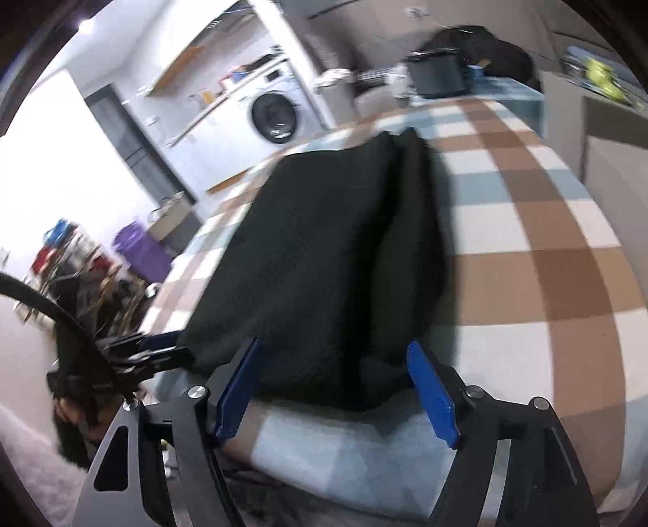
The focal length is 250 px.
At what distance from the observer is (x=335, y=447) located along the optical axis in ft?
0.448

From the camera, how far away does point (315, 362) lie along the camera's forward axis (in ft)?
0.474

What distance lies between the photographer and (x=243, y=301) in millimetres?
227

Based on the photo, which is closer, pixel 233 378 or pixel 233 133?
pixel 233 378

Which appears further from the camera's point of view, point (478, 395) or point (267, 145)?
point (267, 145)

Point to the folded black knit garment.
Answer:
(324, 260)

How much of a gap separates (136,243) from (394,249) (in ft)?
6.538

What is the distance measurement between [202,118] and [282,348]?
10.364 feet

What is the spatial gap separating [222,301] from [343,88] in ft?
6.413

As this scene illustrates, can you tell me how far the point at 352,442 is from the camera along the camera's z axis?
13.5cm

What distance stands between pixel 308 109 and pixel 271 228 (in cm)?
222.2

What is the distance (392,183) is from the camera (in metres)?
0.228

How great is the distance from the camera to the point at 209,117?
213.8 cm

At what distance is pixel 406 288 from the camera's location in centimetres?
15.9

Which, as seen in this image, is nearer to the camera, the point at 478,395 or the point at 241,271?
the point at 478,395

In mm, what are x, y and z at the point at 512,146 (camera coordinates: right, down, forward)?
(260, -192, 251)

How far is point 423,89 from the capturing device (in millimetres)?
827

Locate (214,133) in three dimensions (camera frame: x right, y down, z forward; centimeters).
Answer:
(-140.2, -171.1, 229.4)
